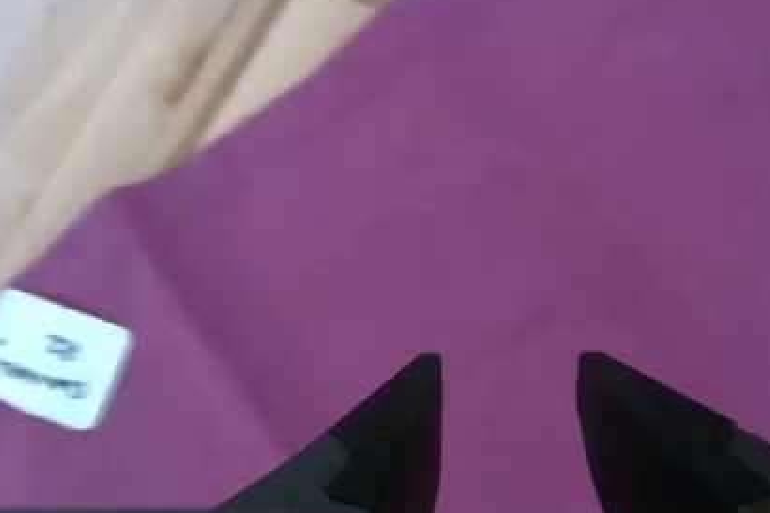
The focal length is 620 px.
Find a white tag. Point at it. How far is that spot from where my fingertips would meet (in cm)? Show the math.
Where the fingertips would meet: at (511, 380), depth: about 11.0 cm
White tag: at (46, 360), depth: about 20.2 cm
Forward = object depth - fingertip depth = 20.2 - 11.0 = 9.2 cm
Right of the fingertips: about -14.6 cm
Down from the fingertips: about 1.0 cm
Distance = sqrt(forward^2 + right^2 + down^2) = sqrt(9.2^2 + (-14.6)^2 + 1.0^2) = 17.3 cm
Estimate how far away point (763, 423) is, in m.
0.176
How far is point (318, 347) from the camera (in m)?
0.194
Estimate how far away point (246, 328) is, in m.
0.197
